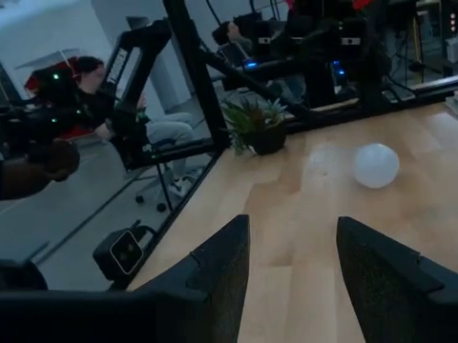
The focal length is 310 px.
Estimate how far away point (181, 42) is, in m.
0.663
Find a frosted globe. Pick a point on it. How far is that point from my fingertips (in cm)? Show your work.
Where the fingertips would meet: at (294, 226), depth ≈ 10.9 cm
Frosted globe: at (375, 161), depth ≈ 40.4 cm
Ahead = object depth - fingertip depth = 40.4 - 10.9 = 29.5 cm
Right of the fingertips ≈ 13.4 cm
Down from the fingertips ≈ -3.4 cm
Distance = sqrt(ahead^2 + right^2 + down^2) = sqrt(29.5^2 + 13.4^2 + (-3.4)^2) = 32.6 cm
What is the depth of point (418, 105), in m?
0.650
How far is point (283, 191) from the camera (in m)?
0.481
